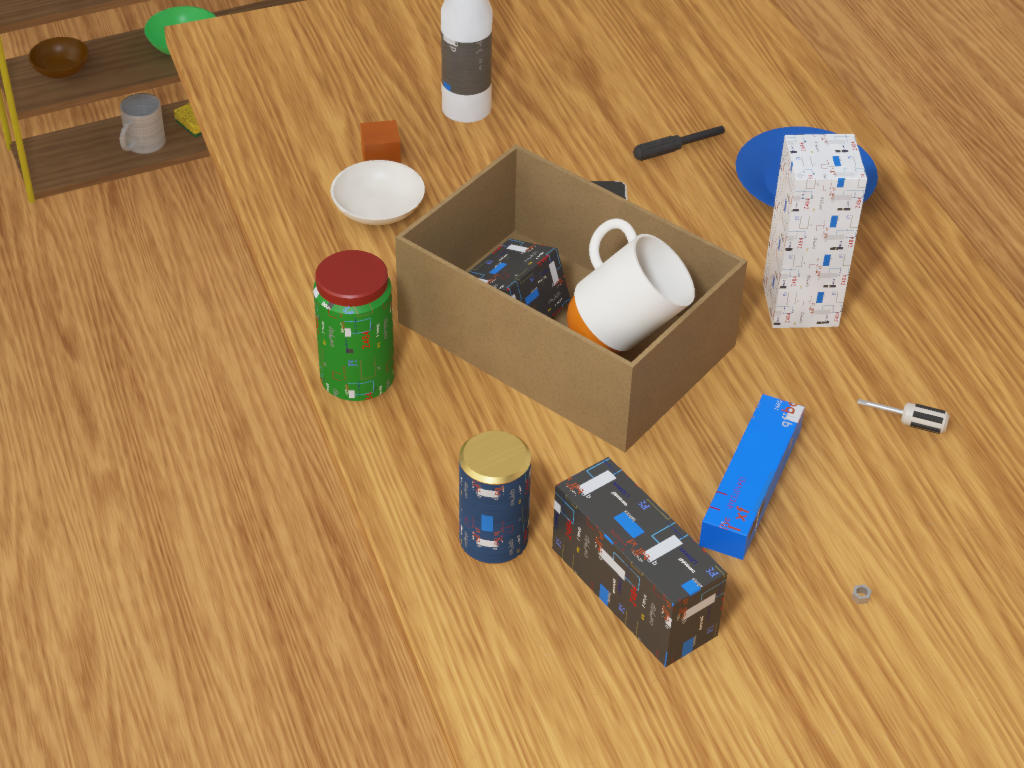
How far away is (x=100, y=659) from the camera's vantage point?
8.943ft

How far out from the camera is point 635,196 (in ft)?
7.118

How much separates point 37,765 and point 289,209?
946 mm

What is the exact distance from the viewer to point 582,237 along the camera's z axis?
2050 millimetres

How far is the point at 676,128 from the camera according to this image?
226.1cm

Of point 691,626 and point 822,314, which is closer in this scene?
point 691,626

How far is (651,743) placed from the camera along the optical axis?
5.388ft

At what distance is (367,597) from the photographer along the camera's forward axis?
281.4 centimetres

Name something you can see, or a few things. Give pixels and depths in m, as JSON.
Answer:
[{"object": "jar", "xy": [354, 325], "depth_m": 1.847}]

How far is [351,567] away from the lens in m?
2.854

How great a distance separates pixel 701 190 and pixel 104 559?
1185mm

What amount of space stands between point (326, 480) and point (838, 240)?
1.257 m

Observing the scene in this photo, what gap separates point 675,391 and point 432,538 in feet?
0.997

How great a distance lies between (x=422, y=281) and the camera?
1942mm

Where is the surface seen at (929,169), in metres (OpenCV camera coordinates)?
(0.790, -0.406, 3.559)

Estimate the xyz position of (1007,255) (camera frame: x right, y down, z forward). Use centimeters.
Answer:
(89.3, -23.1, 338.9)

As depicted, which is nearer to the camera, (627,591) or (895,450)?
(627,591)

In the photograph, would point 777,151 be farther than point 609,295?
Yes
